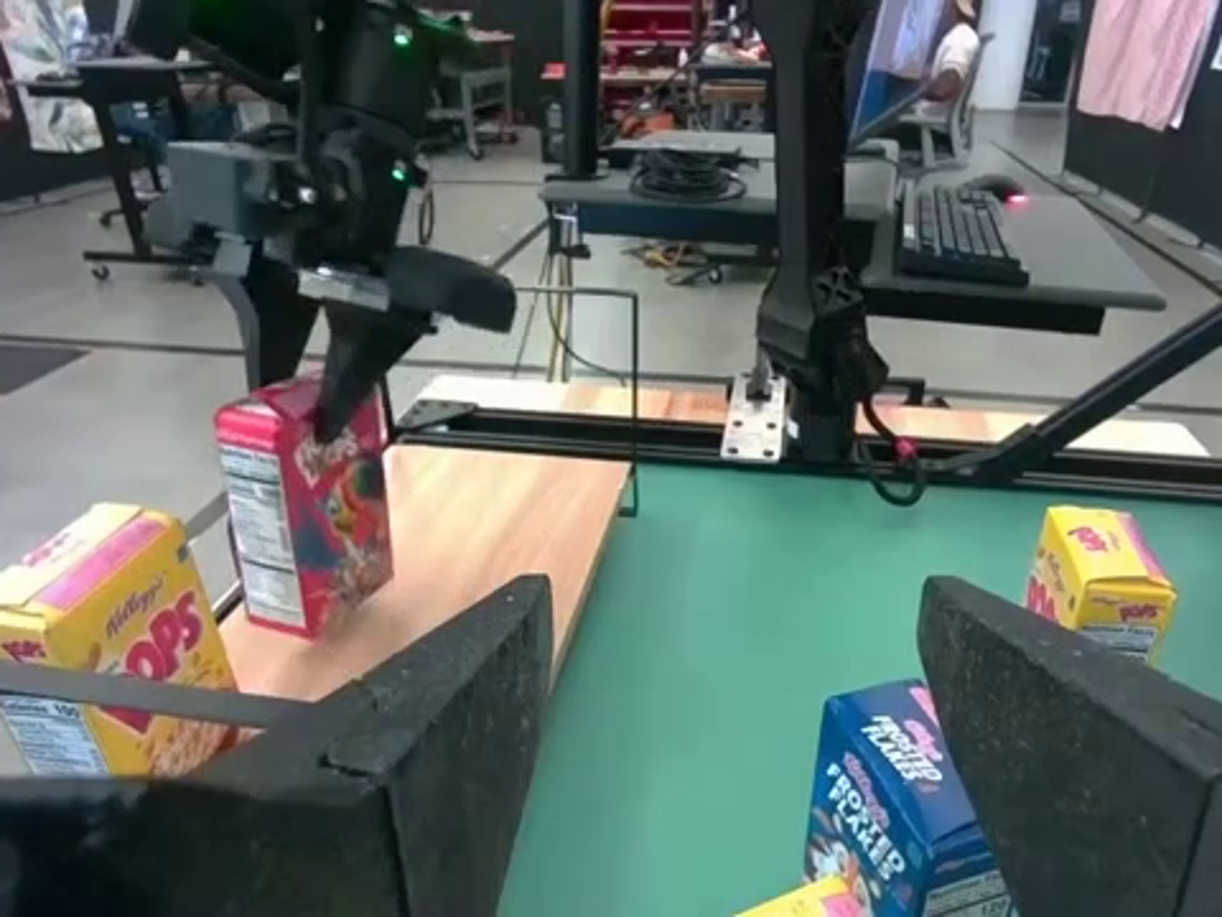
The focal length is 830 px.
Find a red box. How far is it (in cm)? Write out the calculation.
Pixel: (309, 513)
Opposite edges: (295, 381), (314, 635)
Size in pixels = √((314 - 295)² + (635 - 381)²) = 255 px
Actual size ≈ 13.4 cm
Distance from the camera = focal length × actual size / size in pixels = 830 × 13.4 / 255 = 43.6 cm
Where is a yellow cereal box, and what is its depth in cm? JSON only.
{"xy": [92, 607], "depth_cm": 29.7}
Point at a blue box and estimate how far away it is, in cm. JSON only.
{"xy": [897, 839], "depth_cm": 27.7}
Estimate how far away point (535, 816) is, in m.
0.405
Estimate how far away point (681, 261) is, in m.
3.941
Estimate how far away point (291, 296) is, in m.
0.413
